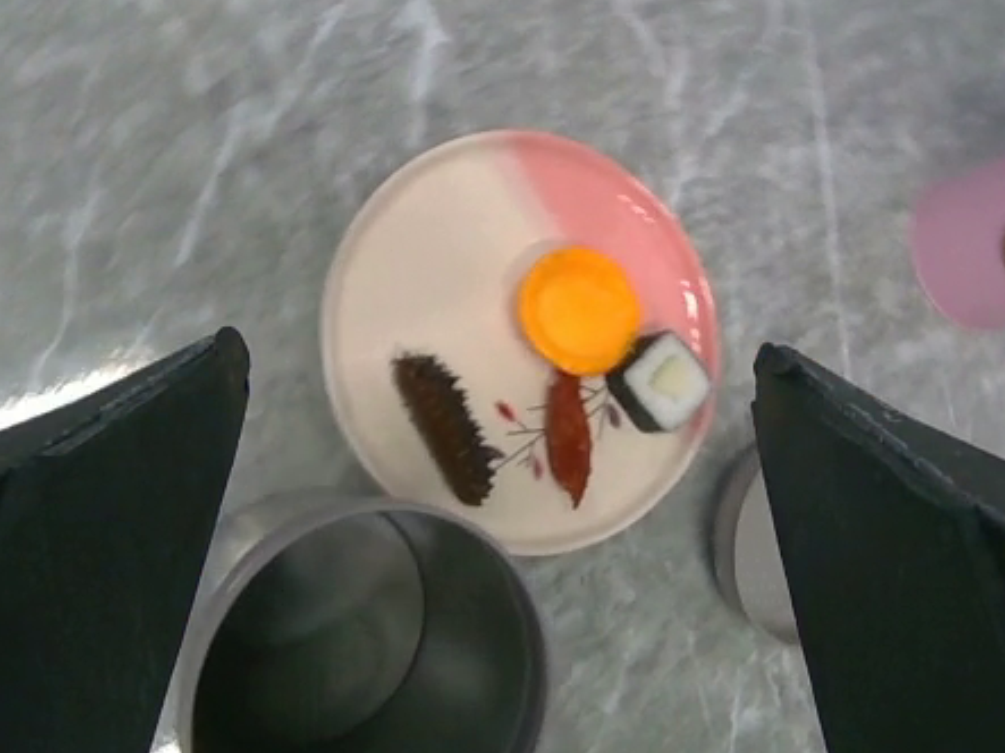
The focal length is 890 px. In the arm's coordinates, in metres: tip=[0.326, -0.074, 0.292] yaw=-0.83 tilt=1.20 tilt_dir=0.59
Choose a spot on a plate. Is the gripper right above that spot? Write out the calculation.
Plate: at (436, 250)
Spot straight below the gripper: (299, 455)
Gap right in the image ≈ 0.056 m
Gap up in the image ≈ 0.100 m
Image right, in the arm's axes = (cos(yaw), sin(yaw)) = (cos(-0.83), sin(-0.83)) = (0.675, -0.738)
Image up, in the arm's axes = (-sin(yaw), cos(yaw)) = (0.738, 0.675)
Move = gap right × image right + gap up × image up = 0.056 × (0.675, -0.738) + 0.100 × (0.738, 0.675) = (0.112, 0.026) m
New position = tip + move = (0.326, -0.074) + (0.112, 0.026) = (0.438, -0.048) m
Distance to move = √(0.112² + 0.026²) = 0.115 m
Lined up (within 0.02 m)? 0.115 ≥ 0.02, so no
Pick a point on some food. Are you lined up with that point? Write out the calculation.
Food: at (432, 395)
Spot straight below the gripper: (299, 455)
Gap right in the image ≈ 0.053 m
Gap up in the image ≈ 0.026 m
Image right, in the arm's axes = (cos(yaw), sin(yaw)) = (cos(-0.83), sin(-0.83)) = (0.675, -0.738)
Image up, in the arm's axes = (-sin(yaw), cos(yaw)) = (0.738, 0.675)
Move = gap right × image right + gap up × image up = 0.053 × (0.675, -0.738) + 0.026 × (0.738, 0.675) = (0.055, -0.022) m
New position = tip + move = (0.326, -0.074) + (0.055, -0.022) = (0.381, -0.096) m
Distance to move = √(0.055² + (-0.022)²) = 0.059 m
Lined up (within 0.02 m)? 0.059 ≥ 0.02, so no
